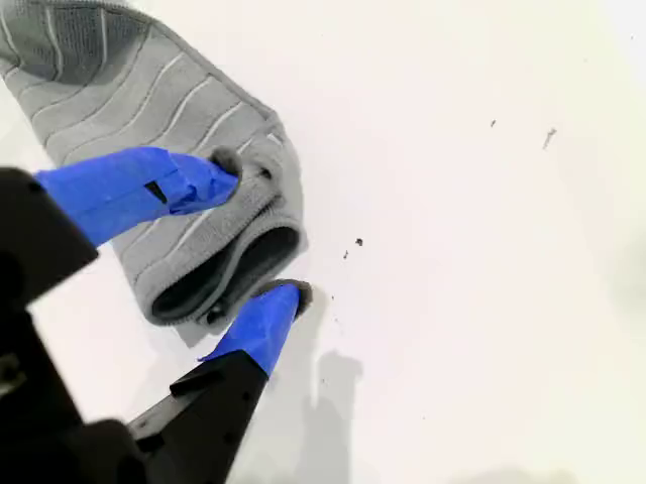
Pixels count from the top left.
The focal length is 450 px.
Does the spot at pixel (x=73, y=356) appear deeper in the image than the spot at pixel (x=603, y=185)? Answer yes or no. Yes.
From the camera, how far is the spot at pixel (x=555, y=233)? Report lengths in cm. Number only. 18.3
What distance is there between the spot at pixel (x=555, y=233) and the spot at pixel (x=548, y=371)? Report lengths in cm. Number only. 5.4
From the camera, how far is the spot at pixel (x=390, y=353)? Report lengths in cm. Number only. 19.3
